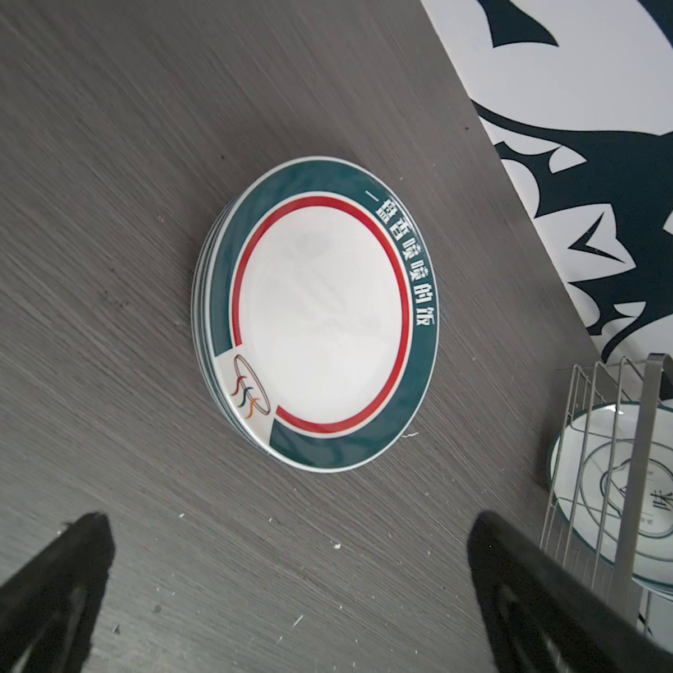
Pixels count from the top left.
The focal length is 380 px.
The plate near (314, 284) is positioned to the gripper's right.
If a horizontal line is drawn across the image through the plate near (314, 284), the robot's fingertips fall below it.
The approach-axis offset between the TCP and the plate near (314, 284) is 0.203 m.
